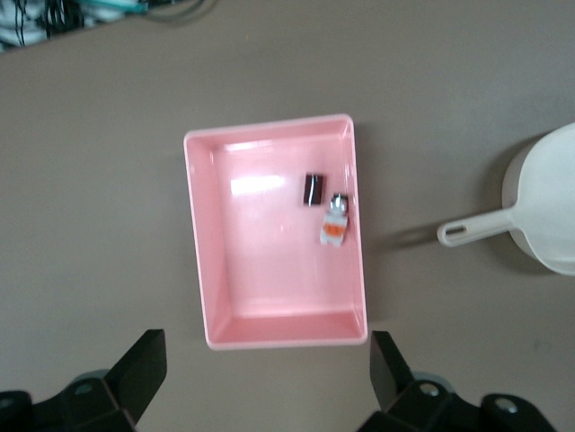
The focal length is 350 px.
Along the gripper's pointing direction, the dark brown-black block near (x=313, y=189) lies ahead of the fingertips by 0.413 m.
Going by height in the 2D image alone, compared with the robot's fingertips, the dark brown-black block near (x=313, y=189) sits higher.
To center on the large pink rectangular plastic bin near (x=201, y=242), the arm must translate left.
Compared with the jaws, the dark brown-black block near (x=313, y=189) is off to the right.
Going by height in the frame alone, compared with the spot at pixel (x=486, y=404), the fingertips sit higher.
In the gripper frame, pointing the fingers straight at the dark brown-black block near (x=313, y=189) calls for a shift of 0.047 m to the right and 0.076 m up.
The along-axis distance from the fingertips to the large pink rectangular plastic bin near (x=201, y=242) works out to 0.375 m.
